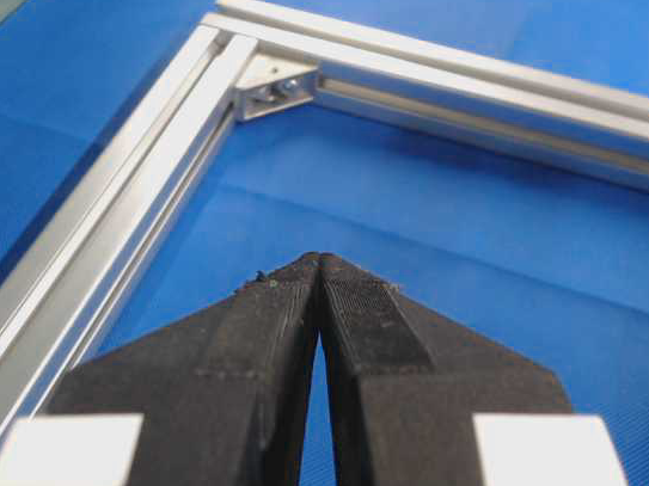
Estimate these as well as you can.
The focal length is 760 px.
The estimated depth of the spot at [98, 447] from the camera is 7 cm.
The range from the camera to the spot at [201, 161] is 31 cm.
Weighing the spot at [158, 191] against the spot at [551, 54] for camera distance, the nearer is the spot at [158, 191].
